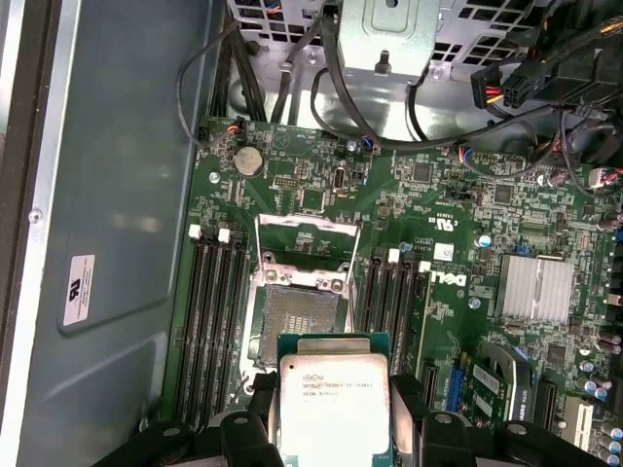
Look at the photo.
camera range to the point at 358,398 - 0.146 meters.
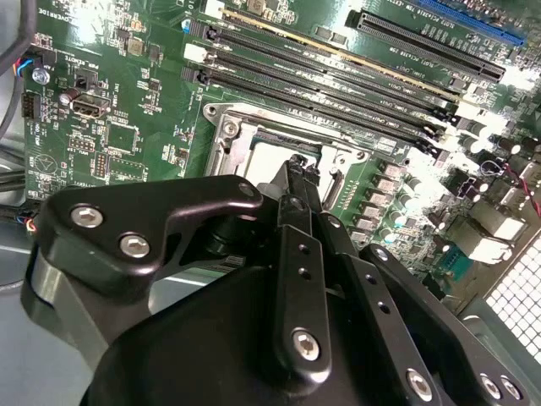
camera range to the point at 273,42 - 0.171 meters.
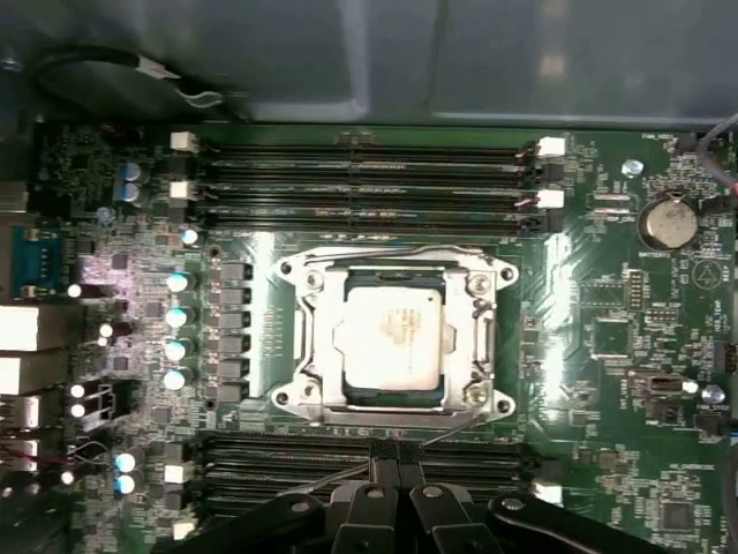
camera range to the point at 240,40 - 0.142 meters.
